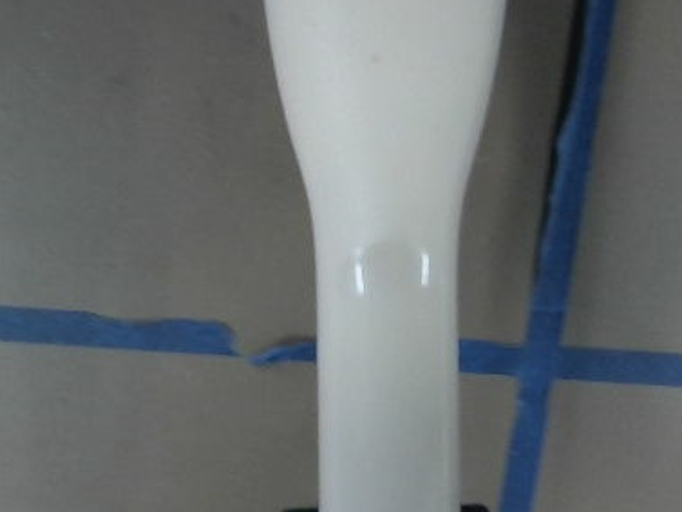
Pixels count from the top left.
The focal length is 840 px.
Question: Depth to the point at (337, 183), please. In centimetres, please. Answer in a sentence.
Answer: The depth at the point at (337, 183) is 12.5cm.

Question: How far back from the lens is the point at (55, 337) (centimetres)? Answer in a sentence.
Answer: From where the picture was taken, the point at (55, 337) is about 22.1cm away.

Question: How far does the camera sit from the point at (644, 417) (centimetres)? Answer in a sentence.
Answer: The z-distance from the camera to the point at (644, 417) is 23.6cm.

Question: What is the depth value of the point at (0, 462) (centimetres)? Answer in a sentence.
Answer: As far as I can tell, the point at (0, 462) is 23.2cm from the camera.

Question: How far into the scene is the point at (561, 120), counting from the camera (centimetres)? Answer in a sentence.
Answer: From where the picture was taken, the point at (561, 120) is about 20.9cm away.

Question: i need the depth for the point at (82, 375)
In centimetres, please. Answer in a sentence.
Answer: Relative to the camera, the point at (82, 375) sits at a depth of 22.5cm.

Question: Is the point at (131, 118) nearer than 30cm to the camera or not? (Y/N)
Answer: Y

